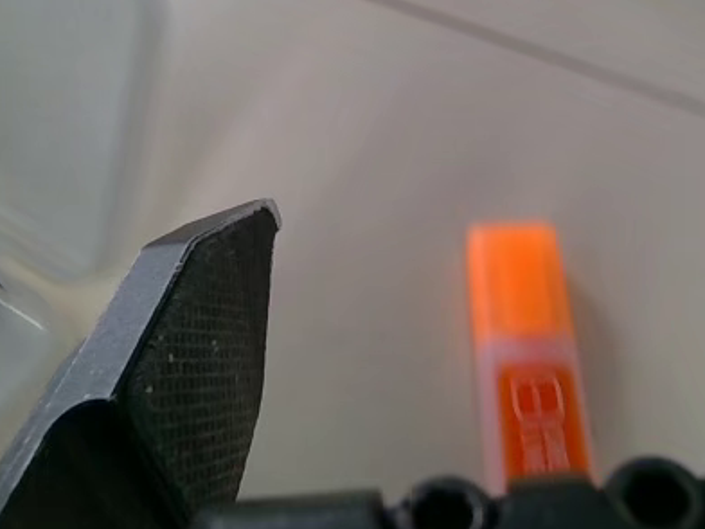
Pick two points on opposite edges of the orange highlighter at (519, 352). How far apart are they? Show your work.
Actual span: about 2.8 cm
Edge pixels: (476, 358), (576, 346)
Span in pixels = sqrt((576 - 476)^2 + (358 - 346)^2) = 101 px
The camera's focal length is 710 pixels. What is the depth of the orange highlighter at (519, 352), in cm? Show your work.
Depth = focal length * actual span / span in pixels = 710 * 2.8 / 101 = 19.7 cm
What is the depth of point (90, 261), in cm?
17.0
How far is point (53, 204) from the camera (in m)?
0.172
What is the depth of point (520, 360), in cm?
18.6
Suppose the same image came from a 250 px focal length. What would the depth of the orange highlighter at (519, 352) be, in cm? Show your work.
Depth = focal length * actual span / span in pixels = 250 * 2.8 / 101 = 6.9 cm
